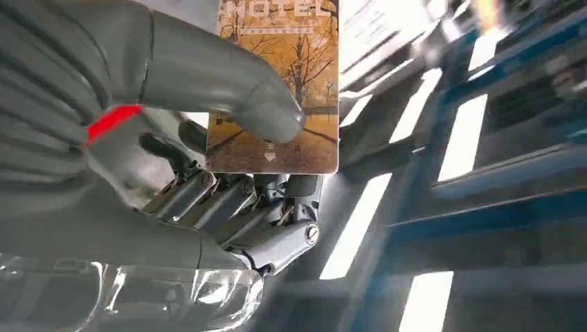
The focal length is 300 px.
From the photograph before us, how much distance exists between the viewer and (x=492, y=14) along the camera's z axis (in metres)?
1.669
